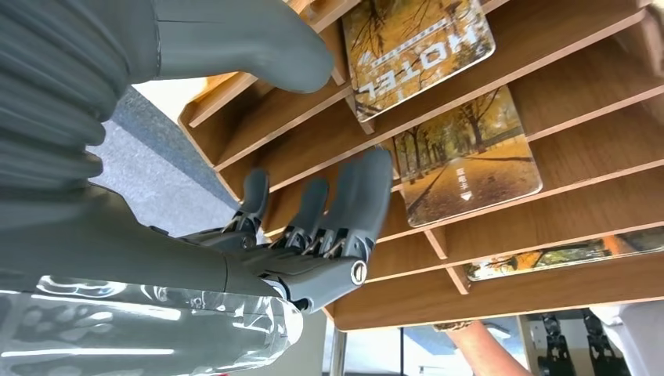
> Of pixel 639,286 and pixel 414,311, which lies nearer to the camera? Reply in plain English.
That would be pixel 639,286.
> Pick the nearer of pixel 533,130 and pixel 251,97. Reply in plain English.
Pixel 533,130 is nearer.
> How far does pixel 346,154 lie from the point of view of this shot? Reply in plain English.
Maybe 6 inches.
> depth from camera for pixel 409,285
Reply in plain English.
Its depth is about 8 inches.
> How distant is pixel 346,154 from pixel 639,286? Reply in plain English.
approx 5 inches
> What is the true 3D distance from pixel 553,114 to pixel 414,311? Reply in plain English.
Somewhere around 5 inches.
